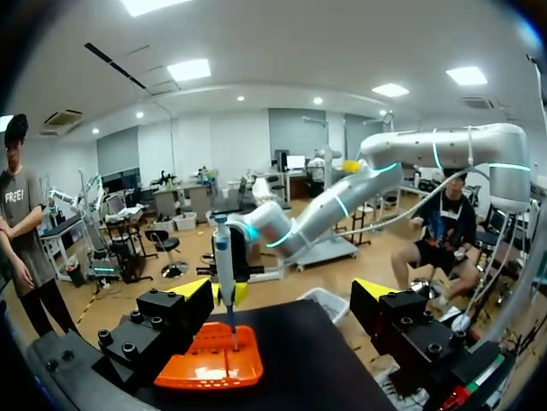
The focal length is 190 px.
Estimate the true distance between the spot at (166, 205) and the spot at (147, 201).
1.44 metres
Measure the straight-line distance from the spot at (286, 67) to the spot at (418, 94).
2.80 metres
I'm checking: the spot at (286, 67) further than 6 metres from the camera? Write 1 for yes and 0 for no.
0
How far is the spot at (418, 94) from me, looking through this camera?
2.58 metres
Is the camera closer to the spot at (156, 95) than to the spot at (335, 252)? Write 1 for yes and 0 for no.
0
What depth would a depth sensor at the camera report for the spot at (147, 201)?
4.12 metres
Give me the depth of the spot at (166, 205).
3.27 metres
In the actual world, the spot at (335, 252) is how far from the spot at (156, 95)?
3.91 metres
